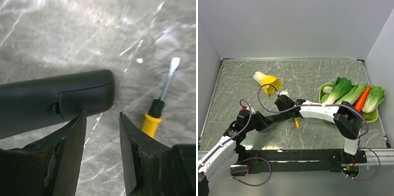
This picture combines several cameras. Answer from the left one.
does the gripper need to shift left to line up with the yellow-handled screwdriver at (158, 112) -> No
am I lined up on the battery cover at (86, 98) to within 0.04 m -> Yes
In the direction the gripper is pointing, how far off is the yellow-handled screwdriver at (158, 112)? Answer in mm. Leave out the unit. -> 19
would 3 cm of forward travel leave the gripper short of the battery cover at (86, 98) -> No
